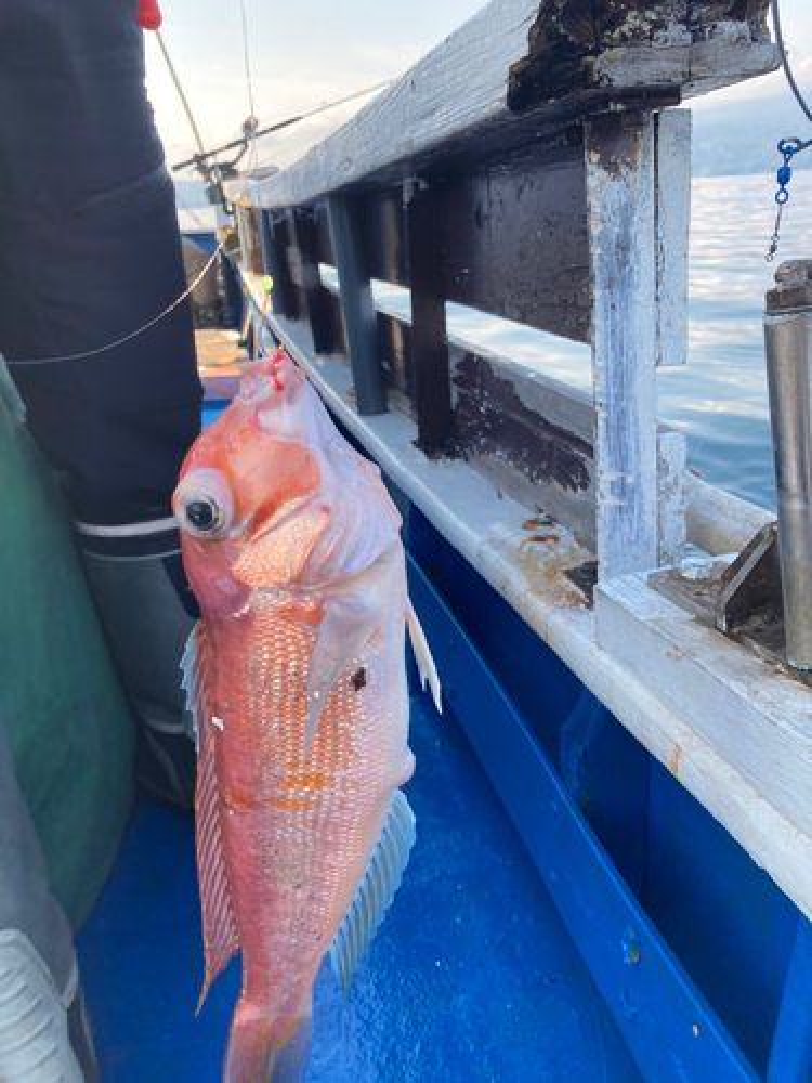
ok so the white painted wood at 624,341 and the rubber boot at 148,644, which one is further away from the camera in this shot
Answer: rubber boot
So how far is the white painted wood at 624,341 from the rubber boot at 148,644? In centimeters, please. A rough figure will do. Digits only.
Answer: 63
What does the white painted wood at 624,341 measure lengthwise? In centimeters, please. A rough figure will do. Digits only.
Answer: 32
